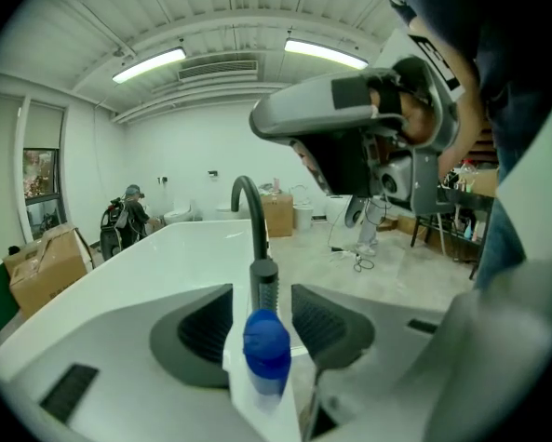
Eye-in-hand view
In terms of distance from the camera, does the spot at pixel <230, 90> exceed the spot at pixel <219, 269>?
Yes.
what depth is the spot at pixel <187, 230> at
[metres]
Approximately 0.96 metres.
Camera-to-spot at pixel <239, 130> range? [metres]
Approximately 2.31 metres.
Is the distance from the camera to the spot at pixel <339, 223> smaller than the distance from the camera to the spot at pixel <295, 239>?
No.
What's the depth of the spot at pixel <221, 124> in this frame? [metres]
Approximately 2.22 metres.
